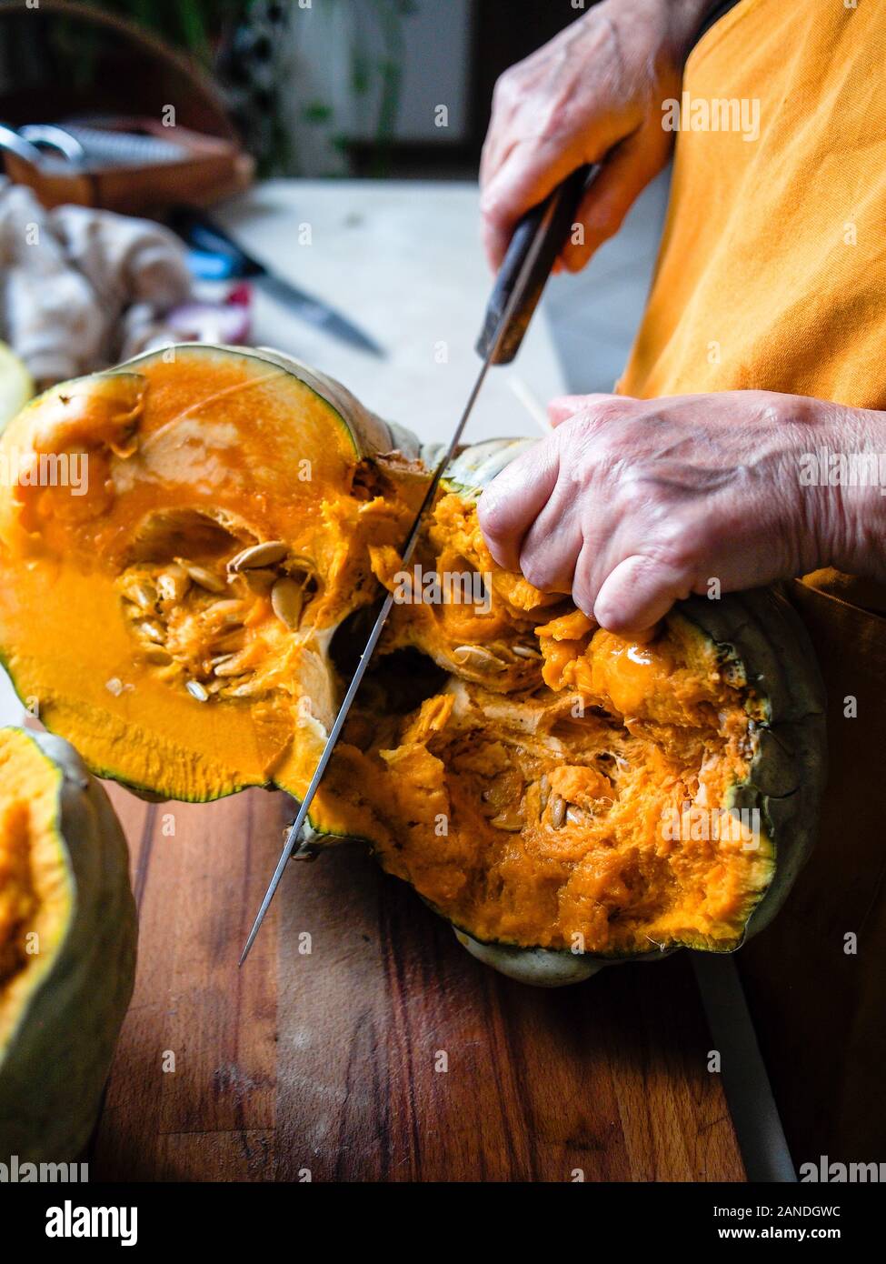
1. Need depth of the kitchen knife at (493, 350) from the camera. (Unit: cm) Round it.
55 cm
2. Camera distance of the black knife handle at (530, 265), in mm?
587 mm
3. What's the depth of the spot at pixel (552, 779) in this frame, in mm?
510 mm
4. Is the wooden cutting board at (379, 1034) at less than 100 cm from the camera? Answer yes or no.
yes
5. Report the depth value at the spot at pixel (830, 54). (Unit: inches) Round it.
20 in
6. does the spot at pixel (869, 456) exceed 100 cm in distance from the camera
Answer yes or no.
no
